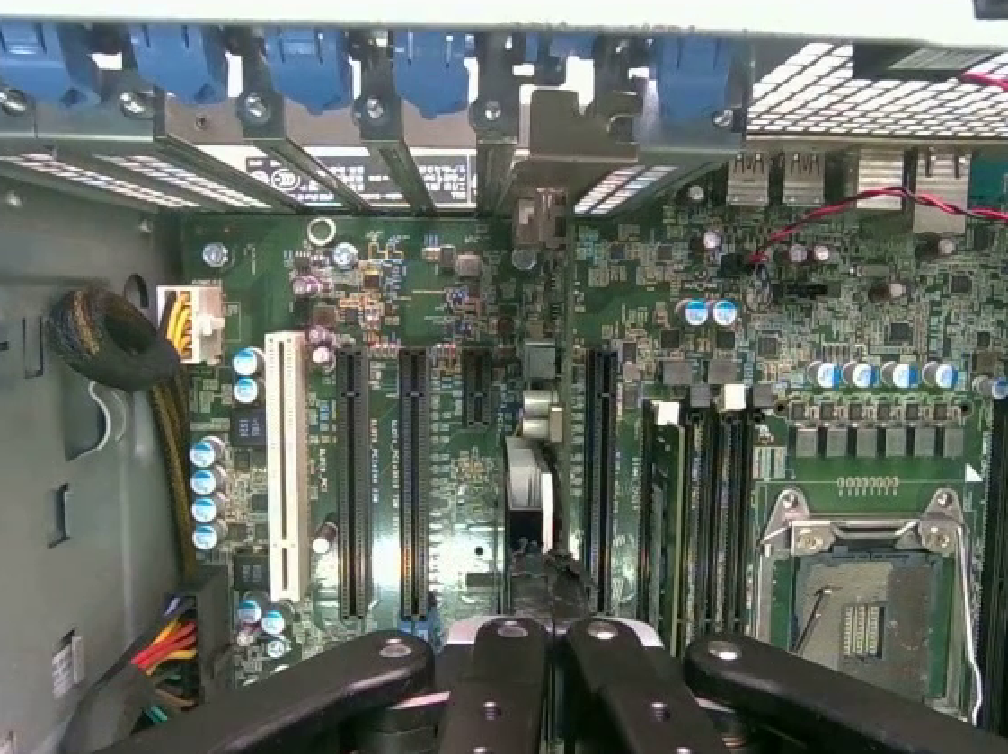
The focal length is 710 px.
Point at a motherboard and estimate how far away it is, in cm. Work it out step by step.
Pixel: (737, 415)
Endpoints: (193, 402), (990, 439)
Span in the image = √((990 - 193)² + (439 - 402)²) = 798 px
Physical span ≈ 27.3 cm
Distance from the camera = focal length · physical span / span in the image = 710 · 27.3 / 798 = 24.3 cm
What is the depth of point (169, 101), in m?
0.120
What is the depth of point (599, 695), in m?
0.090
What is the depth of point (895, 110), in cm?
17.0
